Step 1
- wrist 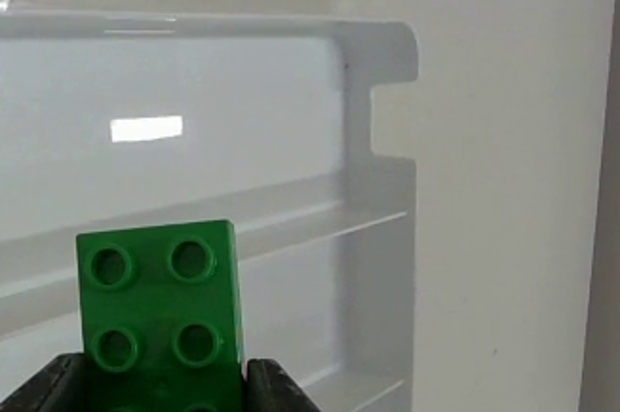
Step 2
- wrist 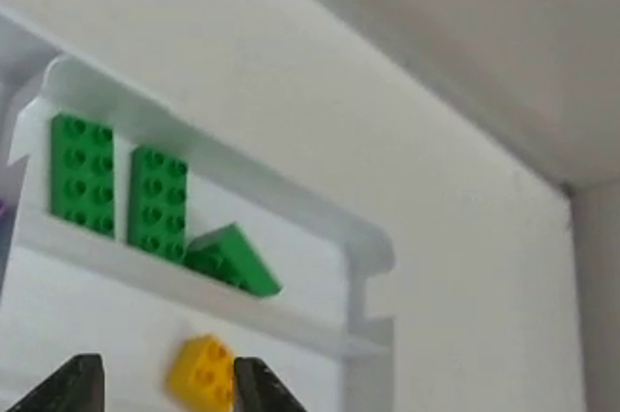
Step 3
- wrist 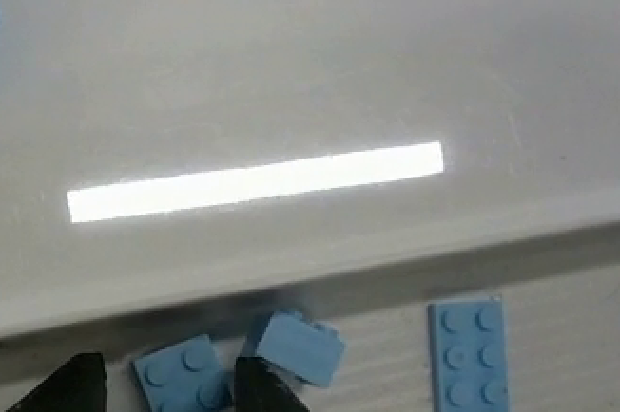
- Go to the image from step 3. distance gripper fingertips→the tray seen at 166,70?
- 6.3cm
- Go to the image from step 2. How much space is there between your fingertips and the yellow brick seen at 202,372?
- 22.5cm
